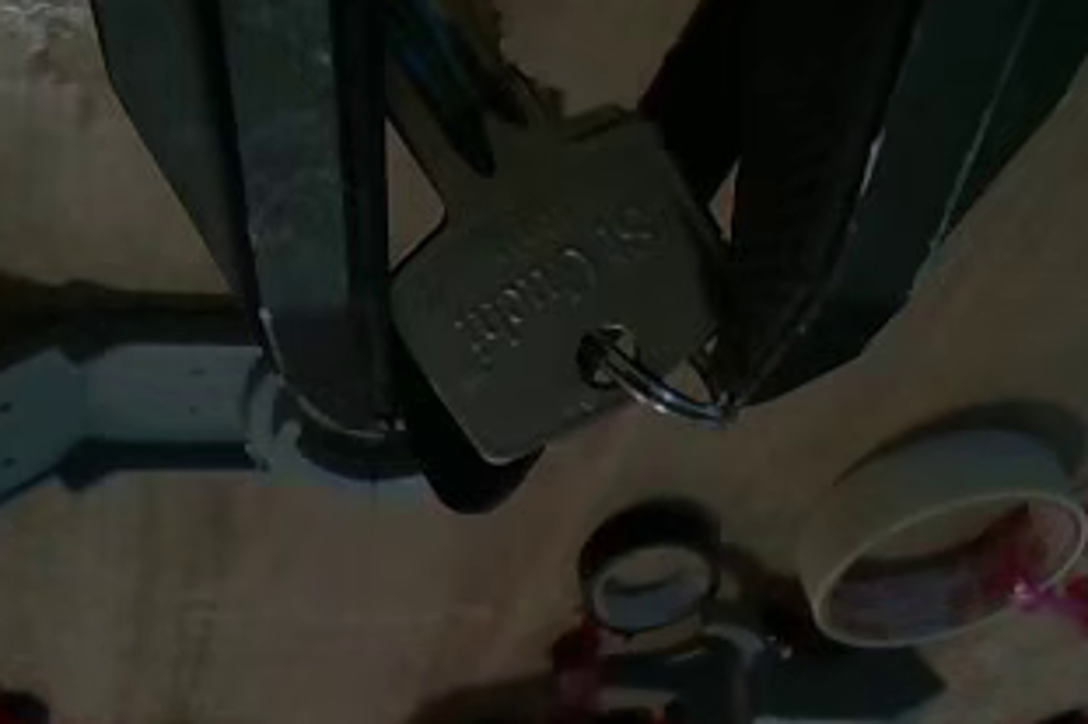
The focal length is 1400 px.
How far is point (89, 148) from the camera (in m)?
0.256
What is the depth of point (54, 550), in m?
0.356
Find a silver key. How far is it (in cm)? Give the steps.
Location: (585, 243)
Edges: (553, 113), (558, 434)
Apparent size = √((558 − 553)² + (434 − 113)²) = 321 px
True size ≈ 2.3 cm
Distance from the camera = focal length × true size ÷ apparent size = 1400 × 2.3 ÷ 321 = 10.0 cm
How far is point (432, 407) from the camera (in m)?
0.107
